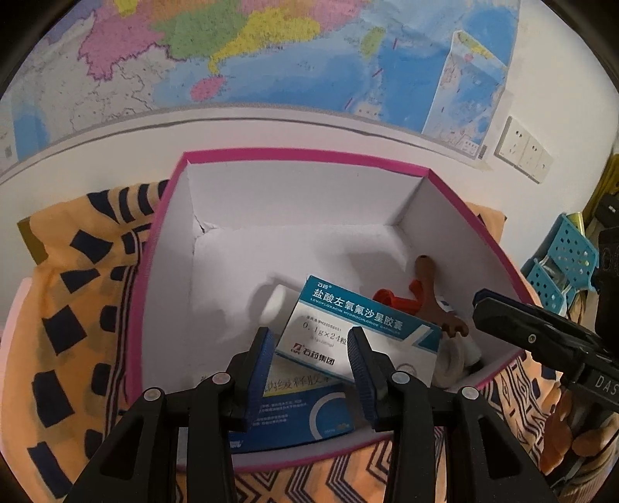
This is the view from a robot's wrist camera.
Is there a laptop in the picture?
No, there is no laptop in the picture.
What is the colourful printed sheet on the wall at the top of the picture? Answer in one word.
Map
Estimate depth: the spot at (368, 142).
26.7 centimetres
Where along the depth axis is the spot at (294, 419), counting from the camera?
13.9 centimetres
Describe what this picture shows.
A gripper reaches toward an open white bin with a pink rim that holds packaged items and other small things, set on a patterned orange cloth below a wall map.
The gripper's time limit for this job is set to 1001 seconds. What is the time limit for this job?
The time limit is 1001 seconds.
Give me the depth of the medicine box @ (380, 345).
15.8 centimetres
